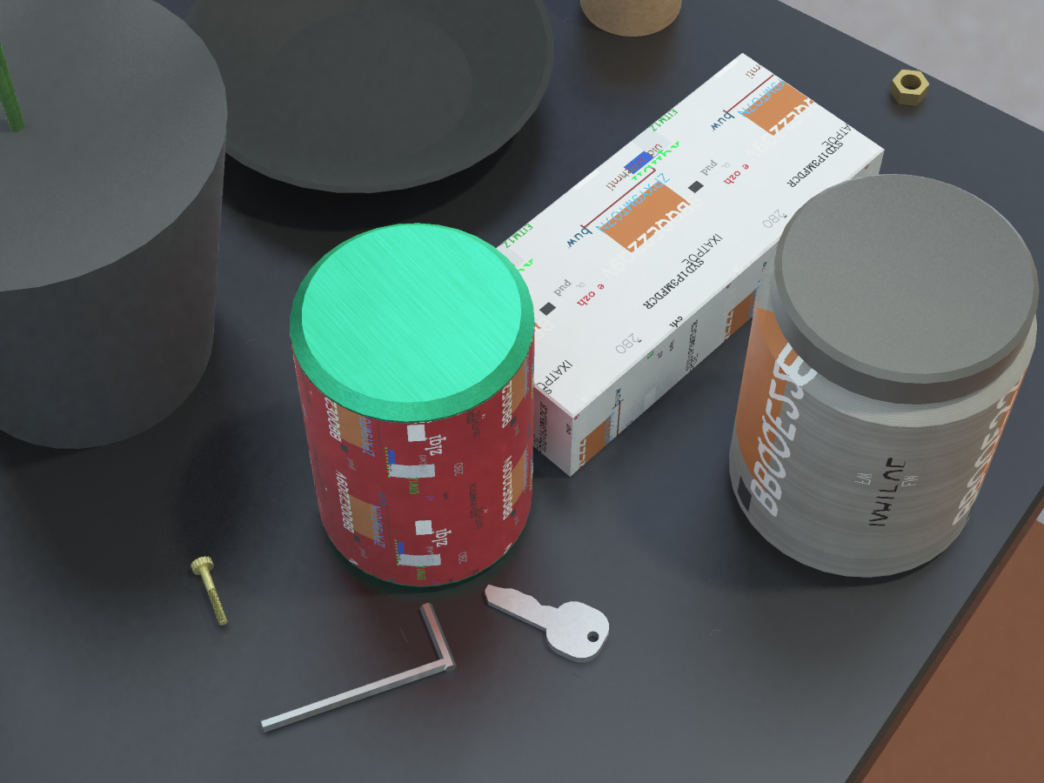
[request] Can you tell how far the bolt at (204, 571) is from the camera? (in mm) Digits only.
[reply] 648
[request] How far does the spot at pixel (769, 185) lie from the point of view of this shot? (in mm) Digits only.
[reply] 698
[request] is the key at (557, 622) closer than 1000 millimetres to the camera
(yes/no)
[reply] Yes
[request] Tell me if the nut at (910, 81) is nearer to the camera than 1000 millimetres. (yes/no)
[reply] Yes
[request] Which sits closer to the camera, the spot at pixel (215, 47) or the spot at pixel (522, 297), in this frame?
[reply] spot at pixel (522, 297)
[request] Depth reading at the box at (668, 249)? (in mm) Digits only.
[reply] 682
